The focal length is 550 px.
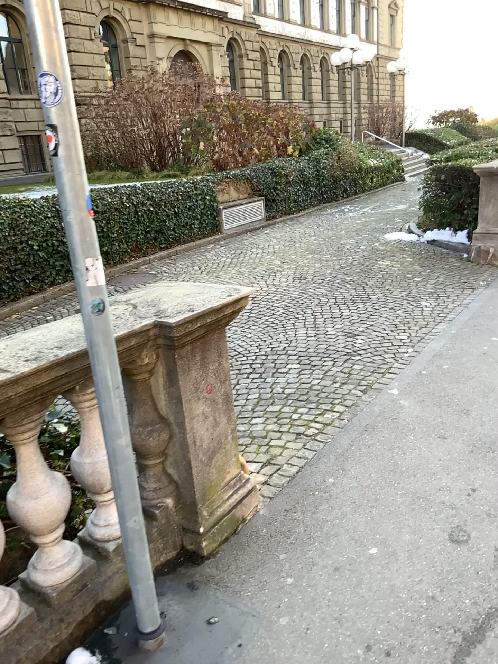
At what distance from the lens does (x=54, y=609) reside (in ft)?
5.93

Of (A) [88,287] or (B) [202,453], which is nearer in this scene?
(A) [88,287]

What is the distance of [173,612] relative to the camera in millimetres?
1998

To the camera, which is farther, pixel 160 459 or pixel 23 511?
pixel 160 459

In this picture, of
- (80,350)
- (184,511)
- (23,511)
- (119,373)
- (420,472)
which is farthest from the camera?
(420,472)

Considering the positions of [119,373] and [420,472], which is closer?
[119,373]

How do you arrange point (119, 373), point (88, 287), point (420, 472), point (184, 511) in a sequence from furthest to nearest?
point (420, 472)
point (184, 511)
point (119, 373)
point (88, 287)

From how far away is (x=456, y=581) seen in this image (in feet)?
6.92

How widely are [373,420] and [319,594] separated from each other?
1.51 metres

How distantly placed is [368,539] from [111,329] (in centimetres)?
143

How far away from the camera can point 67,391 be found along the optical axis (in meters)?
1.76

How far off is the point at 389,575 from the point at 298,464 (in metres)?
0.91

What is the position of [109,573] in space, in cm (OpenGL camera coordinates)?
(-50, -89, -197)

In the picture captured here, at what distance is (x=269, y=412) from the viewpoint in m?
3.67

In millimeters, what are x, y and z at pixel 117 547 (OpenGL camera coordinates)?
(-480, -815, -2012)

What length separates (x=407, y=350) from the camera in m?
4.54

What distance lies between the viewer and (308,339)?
4.96m

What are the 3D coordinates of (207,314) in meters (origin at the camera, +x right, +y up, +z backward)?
(-0.15, 0.04, -2.07)

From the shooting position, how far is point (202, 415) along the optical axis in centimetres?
227

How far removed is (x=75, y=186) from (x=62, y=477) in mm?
1022

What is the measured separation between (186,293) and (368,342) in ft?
9.60

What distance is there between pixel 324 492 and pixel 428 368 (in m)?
1.86

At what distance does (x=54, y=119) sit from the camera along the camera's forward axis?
50.5 inches
